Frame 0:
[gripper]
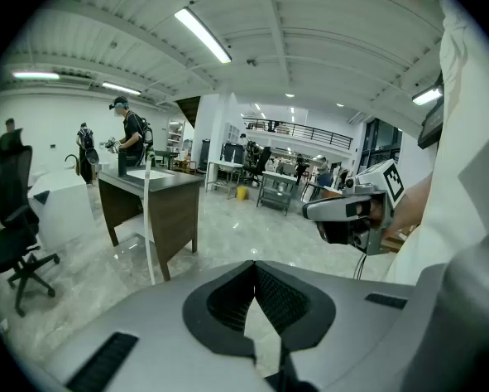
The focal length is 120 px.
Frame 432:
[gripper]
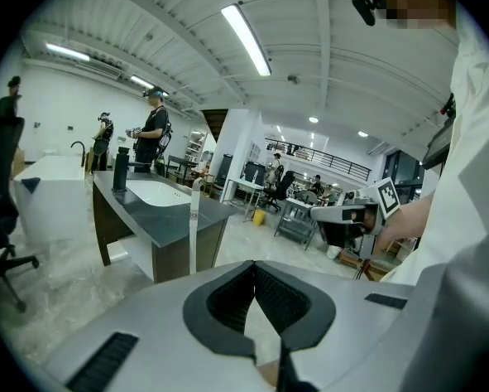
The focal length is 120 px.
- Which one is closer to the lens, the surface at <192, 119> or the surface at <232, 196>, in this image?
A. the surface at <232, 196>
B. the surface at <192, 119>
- A
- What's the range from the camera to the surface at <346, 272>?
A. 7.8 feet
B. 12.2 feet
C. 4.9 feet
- C
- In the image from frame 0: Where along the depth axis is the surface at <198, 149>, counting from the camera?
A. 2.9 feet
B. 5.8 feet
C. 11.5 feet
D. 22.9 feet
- C
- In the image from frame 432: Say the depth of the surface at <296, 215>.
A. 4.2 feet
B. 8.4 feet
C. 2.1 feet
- B
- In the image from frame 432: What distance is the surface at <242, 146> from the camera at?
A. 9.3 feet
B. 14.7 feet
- A
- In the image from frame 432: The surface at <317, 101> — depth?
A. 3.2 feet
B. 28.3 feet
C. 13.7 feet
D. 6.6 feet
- D
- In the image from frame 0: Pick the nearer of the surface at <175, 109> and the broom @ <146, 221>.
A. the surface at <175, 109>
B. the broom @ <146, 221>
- B
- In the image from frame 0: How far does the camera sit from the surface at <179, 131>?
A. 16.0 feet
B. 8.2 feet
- A
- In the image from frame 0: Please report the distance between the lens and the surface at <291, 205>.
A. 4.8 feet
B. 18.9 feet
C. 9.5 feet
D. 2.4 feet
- C
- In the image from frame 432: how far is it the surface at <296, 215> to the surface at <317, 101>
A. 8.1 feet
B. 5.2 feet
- A
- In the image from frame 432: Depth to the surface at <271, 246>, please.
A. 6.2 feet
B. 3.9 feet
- A
